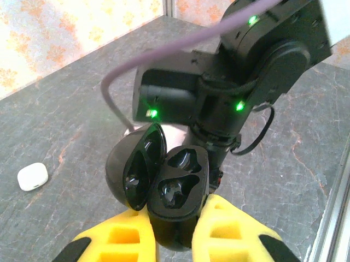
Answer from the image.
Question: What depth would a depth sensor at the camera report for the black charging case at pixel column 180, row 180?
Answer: 89 mm

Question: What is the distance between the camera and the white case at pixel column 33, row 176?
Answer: 367 mm

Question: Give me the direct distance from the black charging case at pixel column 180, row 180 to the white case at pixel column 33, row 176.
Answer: 374 mm

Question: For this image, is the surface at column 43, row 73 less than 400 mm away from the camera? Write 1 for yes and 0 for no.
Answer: 0

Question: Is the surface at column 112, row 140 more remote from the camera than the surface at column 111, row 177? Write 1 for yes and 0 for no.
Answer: 1

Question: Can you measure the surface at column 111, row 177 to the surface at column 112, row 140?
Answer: 377 mm

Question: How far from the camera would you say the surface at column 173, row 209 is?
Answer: 76 mm

